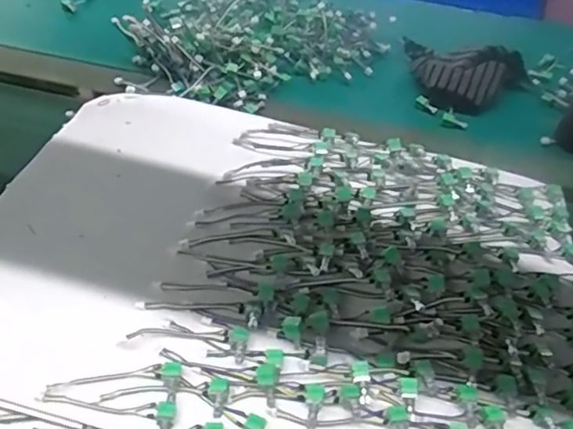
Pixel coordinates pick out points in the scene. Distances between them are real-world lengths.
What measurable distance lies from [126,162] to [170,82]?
191 millimetres

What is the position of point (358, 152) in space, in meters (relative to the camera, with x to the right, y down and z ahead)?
(0.072, -0.063, 0.588)

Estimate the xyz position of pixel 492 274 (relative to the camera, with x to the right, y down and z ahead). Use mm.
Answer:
(170, 49, 482)

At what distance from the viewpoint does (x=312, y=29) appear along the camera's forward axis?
2.574 feet

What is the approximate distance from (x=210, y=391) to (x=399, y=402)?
0.428 feet

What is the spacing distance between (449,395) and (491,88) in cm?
42.7

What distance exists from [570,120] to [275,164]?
0.336 meters

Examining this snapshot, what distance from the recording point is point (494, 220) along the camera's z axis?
0.541 metres

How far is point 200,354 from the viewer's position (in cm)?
42.4

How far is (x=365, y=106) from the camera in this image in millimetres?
739

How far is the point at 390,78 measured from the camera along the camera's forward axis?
0.757 m

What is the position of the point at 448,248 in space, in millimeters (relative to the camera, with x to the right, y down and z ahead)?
(139, 29, 502)

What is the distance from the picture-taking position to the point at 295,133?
1.968 ft

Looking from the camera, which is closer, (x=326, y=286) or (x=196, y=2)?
(x=326, y=286)

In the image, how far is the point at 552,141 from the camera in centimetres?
66.3

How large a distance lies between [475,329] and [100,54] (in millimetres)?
576

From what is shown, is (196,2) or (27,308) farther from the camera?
(196,2)

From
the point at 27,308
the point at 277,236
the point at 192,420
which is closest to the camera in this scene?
the point at 192,420

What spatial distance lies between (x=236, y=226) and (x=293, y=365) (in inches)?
5.28

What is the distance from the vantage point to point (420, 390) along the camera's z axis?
406 mm

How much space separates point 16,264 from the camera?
46.7 cm

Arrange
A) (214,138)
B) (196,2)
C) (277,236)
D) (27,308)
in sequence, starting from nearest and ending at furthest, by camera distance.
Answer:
1. (27,308)
2. (277,236)
3. (214,138)
4. (196,2)

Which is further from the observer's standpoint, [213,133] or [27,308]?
[213,133]
